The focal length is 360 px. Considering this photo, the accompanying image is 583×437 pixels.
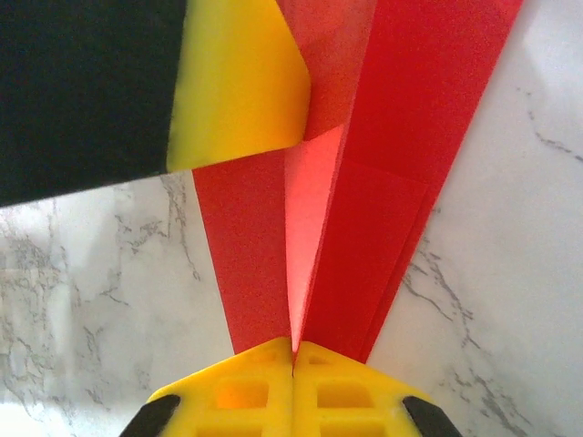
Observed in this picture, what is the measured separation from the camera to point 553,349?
0.069 metres

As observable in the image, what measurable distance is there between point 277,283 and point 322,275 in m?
0.018

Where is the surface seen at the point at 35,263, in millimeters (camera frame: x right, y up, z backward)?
(-125, -21, -173)

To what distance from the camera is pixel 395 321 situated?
0.279 ft

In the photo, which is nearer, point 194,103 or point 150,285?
point 194,103

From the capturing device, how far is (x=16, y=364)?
17.2 centimetres

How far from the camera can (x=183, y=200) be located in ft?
0.410

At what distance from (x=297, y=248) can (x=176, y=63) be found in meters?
0.063

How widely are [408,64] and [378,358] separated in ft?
0.233

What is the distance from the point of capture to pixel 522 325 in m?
0.072

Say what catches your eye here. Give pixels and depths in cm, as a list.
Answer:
- paper (392,182): 8.6 cm

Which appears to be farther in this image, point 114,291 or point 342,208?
point 114,291

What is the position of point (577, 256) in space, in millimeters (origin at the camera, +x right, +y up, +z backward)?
(55, -7, -69)

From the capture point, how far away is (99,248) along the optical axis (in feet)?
0.483

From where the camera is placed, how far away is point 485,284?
7.6 cm

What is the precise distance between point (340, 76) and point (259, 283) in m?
0.062

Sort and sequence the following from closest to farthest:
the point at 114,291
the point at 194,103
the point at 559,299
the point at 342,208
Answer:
1. the point at 194,103
2. the point at 559,299
3. the point at 342,208
4. the point at 114,291

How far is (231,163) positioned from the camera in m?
0.114
